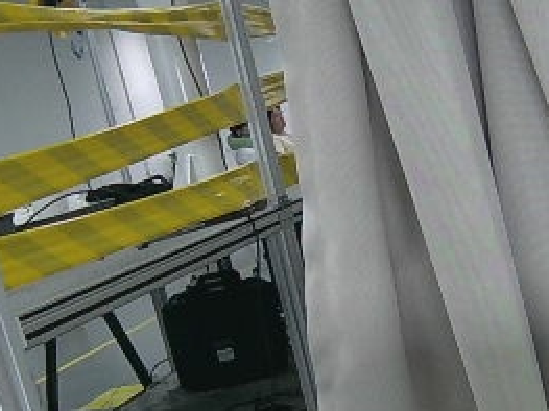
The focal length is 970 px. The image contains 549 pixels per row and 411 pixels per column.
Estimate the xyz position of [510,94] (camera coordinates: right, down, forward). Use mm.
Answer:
(225, -105, 931)

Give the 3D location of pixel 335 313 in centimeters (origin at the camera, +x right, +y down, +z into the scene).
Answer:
(6.4, 11.5, 102.6)

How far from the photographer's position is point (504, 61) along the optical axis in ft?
3.06

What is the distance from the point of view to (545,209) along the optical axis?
3.027 feet

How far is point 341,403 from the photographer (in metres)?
1.04

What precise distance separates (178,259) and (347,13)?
41.36 inches

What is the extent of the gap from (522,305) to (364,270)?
0.564 ft

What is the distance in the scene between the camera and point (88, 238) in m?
1.77

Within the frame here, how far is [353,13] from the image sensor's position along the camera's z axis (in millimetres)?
950

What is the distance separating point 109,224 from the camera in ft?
6.00

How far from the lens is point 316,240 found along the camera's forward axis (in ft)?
3.39

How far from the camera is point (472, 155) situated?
36.48 inches

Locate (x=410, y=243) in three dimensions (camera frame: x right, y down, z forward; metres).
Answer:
(0.140, 0.038, 0.996)

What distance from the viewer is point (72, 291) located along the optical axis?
65.91 inches
